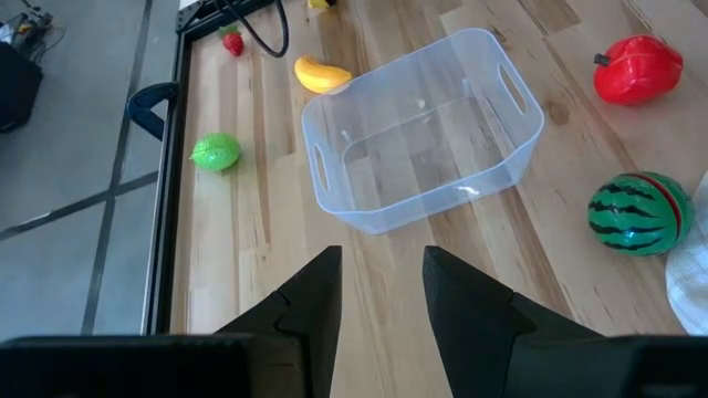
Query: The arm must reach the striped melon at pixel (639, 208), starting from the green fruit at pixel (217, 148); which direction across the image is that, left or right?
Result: Right.
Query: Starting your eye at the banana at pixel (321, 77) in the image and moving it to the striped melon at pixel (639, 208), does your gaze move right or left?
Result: Right.
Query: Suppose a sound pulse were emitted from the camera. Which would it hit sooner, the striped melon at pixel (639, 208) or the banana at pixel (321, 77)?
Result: The striped melon.
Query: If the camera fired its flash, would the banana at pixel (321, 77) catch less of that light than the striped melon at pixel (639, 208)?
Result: Yes.
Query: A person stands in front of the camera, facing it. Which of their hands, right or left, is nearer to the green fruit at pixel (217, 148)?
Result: Right.
